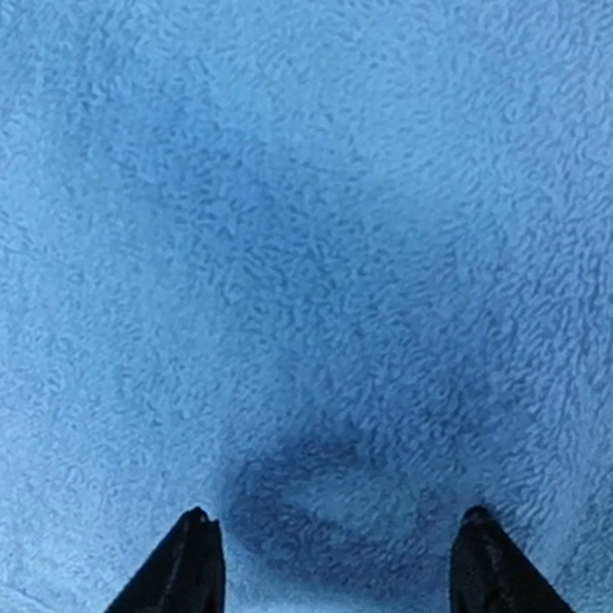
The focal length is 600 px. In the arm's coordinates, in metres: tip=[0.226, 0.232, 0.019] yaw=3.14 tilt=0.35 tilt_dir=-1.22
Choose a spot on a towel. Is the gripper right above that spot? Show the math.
Towel: pixel (330, 214)
Spot straight below the gripper: (338, 526)
Error right in the picture ≈ 0.000 m
Error up in the picture ≈ 0.055 m
Picture right, in the arm's axes = (cos(yaw), sin(yaw)) = (cos(3.14), sin(3.14)) = (-1.000, 0.002)
Picture up, in the arm's axes = (-sin(yaw), cos(yaw)) = (-0.002, -1.000)
Move = error right * picture right + error up * picture up = 0.000 * (-1.000, 0.002) + 0.055 * (-0.002, -1.000) = (0.000, -0.055) m
Goal = tip + move = (0.226, 0.232) + (0.000, -0.055) = (0.226, 0.177) m
Length of the move = sqrt(0.000^2 + (-0.055)^2) = 0.055 m
Lined up (within 0.02 m)? 0.055 >= 0.02, so no
